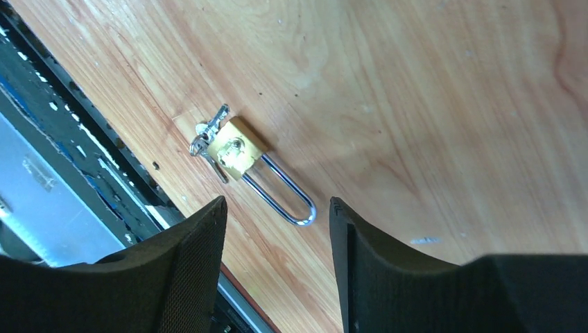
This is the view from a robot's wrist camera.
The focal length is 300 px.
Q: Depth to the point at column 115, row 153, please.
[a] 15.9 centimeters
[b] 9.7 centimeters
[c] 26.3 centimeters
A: c
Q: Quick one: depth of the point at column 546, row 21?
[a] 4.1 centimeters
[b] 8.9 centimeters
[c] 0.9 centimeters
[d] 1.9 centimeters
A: b
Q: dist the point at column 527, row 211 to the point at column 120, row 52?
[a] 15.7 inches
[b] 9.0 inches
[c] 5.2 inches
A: b
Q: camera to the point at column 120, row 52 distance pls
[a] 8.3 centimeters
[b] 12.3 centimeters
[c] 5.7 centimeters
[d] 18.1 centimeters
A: d
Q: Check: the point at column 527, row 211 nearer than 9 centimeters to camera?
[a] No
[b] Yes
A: a
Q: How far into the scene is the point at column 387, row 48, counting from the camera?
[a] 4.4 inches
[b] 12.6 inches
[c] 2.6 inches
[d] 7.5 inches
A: a
